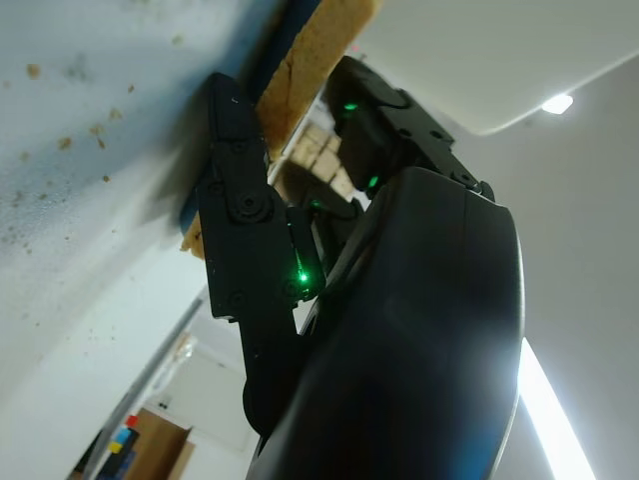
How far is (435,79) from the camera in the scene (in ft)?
0.830

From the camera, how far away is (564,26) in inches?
6.99

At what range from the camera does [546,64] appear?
201 millimetres

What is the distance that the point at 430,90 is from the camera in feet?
0.865

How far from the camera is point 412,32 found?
0.754 feet

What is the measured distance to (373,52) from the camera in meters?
0.262

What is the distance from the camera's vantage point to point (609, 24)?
0.164 meters
